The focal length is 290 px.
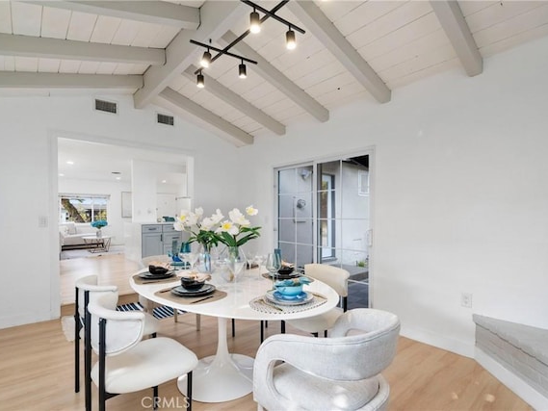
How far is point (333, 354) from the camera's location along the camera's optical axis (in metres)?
1.04

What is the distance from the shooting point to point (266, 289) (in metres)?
1.94

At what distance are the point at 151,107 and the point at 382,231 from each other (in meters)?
3.58

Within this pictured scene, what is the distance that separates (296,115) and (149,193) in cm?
445

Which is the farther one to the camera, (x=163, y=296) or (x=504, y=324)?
(x=504, y=324)

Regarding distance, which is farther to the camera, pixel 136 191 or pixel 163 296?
pixel 136 191

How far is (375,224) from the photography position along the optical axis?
3127 mm

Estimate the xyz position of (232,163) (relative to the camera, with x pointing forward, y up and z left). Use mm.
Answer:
(5142, 746, 724)

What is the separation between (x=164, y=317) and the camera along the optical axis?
3.49 metres

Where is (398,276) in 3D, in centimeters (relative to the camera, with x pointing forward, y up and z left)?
(293, -73, -127)

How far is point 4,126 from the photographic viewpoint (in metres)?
3.17

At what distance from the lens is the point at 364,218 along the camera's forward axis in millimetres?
3298

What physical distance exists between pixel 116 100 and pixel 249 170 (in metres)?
2.14

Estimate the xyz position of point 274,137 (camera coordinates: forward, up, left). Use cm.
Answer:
(445, 105, -2)

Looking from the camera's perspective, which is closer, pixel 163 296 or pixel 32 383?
pixel 163 296

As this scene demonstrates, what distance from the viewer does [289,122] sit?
4132mm

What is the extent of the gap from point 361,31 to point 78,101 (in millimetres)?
3356

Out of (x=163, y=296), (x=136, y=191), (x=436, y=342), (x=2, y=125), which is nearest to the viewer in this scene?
(x=163, y=296)

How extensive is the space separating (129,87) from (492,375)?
15.1 feet

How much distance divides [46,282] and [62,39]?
2.58 m

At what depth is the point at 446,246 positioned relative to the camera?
8.45ft

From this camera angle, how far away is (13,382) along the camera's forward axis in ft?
7.10

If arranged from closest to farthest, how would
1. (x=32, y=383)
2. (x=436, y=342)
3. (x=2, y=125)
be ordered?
(x=32, y=383) → (x=436, y=342) → (x=2, y=125)
